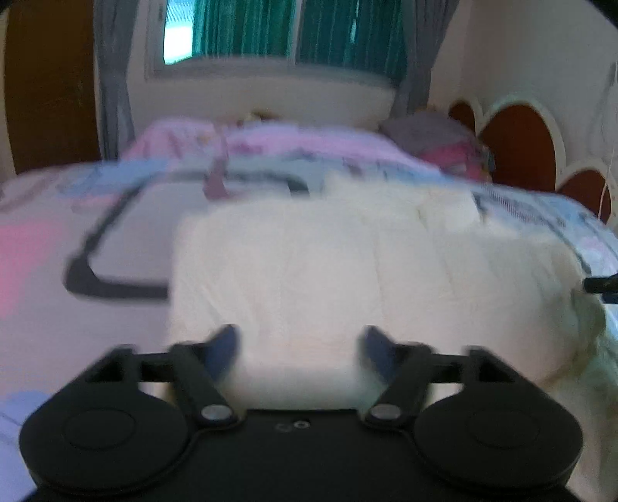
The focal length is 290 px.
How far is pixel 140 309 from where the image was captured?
199mm

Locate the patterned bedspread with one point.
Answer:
(50, 270)

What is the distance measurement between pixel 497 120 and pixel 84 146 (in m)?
2.525

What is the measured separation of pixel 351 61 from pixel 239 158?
1.568 meters

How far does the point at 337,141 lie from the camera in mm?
665

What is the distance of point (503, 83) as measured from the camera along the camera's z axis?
1.184m

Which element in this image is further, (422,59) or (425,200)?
(422,59)

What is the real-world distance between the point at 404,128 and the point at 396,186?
53.81 inches

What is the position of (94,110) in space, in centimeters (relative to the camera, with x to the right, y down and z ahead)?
(-125.4, -92.6, 120.3)

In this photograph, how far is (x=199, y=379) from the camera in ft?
0.248

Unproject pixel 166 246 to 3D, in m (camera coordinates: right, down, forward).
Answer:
(-0.135, -0.017, 0.262)

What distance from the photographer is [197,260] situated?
20.0cm

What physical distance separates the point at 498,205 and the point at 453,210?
0.851 ft

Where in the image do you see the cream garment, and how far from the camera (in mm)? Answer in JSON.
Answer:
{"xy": [348, 278], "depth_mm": 207}

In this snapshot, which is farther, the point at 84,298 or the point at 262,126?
the point at 262,126

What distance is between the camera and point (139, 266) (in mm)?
234

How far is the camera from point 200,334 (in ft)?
0.504

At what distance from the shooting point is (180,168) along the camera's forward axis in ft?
1.361

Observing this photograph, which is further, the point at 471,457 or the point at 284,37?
the point at 284,37
